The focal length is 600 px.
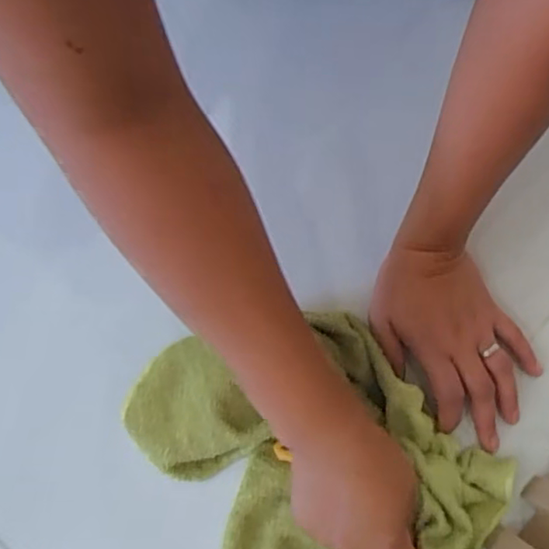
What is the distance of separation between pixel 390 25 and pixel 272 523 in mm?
405

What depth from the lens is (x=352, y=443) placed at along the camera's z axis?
1.129ft

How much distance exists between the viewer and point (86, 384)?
47.2 cm

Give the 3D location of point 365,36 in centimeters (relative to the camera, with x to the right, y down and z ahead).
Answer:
(8.0, -20.4, 50.6)

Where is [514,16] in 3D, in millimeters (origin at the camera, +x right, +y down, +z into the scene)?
(114, -122, 268)

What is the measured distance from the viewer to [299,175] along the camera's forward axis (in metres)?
0.487

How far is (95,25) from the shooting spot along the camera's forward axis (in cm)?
25.8

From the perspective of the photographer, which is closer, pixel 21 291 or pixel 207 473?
pixel 207 473

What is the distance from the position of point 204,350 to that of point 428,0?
34.5cm

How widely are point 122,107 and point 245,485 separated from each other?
0.875 feet

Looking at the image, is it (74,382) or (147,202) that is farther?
(74,382)

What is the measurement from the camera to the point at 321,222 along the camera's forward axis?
47.6cm

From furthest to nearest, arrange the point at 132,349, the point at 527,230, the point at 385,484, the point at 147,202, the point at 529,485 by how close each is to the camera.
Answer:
1. the point at 132,349
2. the point at 527,230
3. the point at 529,485
4. the point at 385,484
5. the point at 147,202

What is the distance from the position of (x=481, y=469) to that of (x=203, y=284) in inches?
9.07

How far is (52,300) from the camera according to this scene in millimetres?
482

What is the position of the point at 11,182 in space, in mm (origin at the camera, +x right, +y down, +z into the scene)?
(-201, -72, 505)

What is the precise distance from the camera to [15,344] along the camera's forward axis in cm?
46.7

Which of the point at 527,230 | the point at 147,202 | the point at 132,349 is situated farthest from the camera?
the point at 132,349

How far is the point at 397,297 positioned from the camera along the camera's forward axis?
40.7cm

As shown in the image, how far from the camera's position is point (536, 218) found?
0.447 meters

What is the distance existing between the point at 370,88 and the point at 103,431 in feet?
1.120
